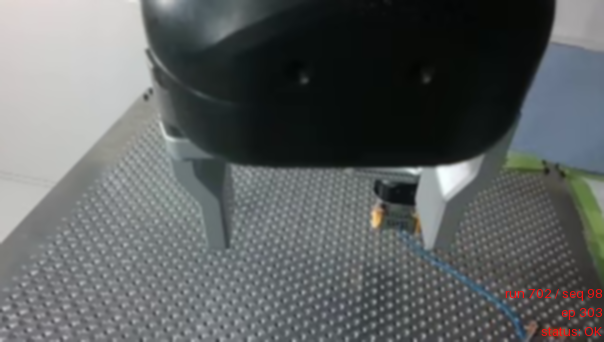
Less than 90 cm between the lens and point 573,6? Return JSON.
{"estimate": false}
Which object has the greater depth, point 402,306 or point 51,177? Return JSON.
{"estimate": "point 51,177"}
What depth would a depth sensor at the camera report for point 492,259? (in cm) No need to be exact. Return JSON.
{"estimate_cm": 80}
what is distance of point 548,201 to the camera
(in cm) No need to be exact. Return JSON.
{"estimate_cm": 96}
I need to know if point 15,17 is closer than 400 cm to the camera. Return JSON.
{"estimate": true}
